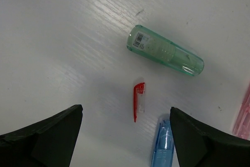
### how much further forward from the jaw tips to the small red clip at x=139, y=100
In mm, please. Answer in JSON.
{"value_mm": 33}

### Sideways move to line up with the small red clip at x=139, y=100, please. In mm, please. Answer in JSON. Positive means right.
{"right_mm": 15}

